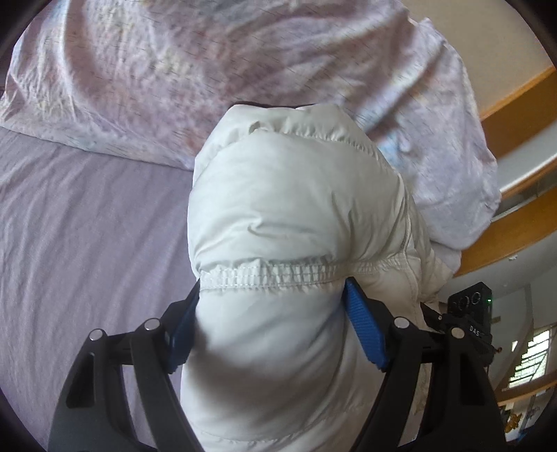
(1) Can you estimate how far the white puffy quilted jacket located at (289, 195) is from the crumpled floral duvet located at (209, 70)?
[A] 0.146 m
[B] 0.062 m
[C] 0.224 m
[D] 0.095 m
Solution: [A] 0.146 m
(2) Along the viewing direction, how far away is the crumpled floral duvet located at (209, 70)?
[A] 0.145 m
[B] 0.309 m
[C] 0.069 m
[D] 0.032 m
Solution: [A] 0.145 m
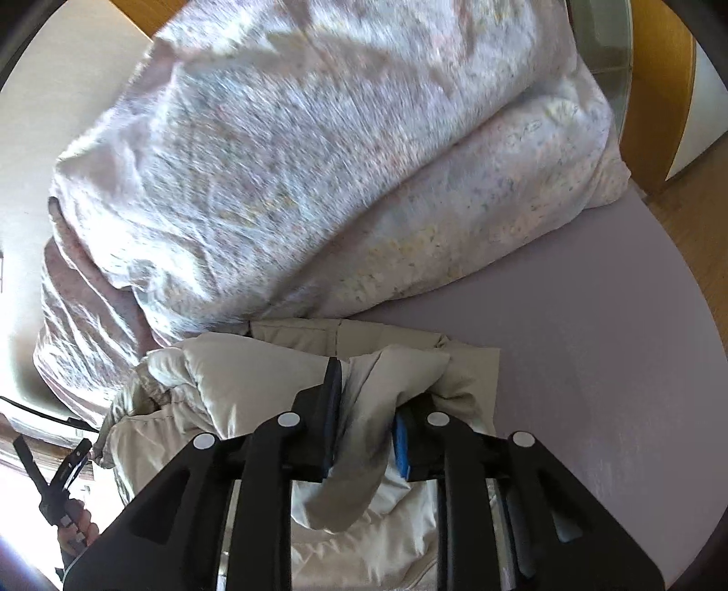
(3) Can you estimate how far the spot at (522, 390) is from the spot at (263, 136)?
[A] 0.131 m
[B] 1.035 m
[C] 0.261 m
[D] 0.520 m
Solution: [C] 0.261 m
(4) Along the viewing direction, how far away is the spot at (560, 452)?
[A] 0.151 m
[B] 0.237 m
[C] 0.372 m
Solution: [A] 0.151 m
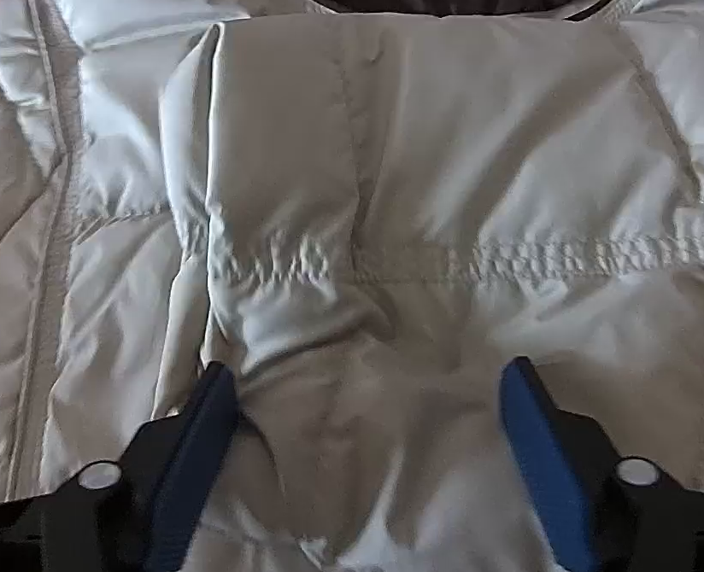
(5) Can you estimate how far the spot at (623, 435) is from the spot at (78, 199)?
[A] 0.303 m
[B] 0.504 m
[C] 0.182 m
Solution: [C] 0.182 m
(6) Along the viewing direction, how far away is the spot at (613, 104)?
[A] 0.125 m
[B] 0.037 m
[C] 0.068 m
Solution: [A] 0.125 m
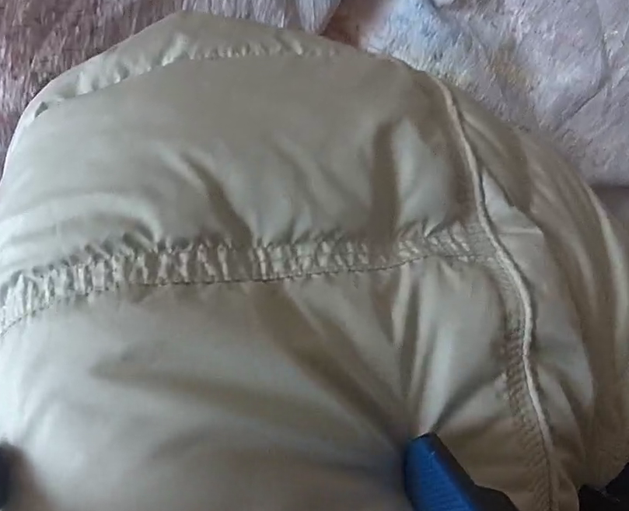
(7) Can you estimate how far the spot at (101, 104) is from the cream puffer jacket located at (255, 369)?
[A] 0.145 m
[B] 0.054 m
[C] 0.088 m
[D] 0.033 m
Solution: [C] 0.088 m
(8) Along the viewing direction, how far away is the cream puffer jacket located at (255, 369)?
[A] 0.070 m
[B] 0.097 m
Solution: [B] 0.097 m
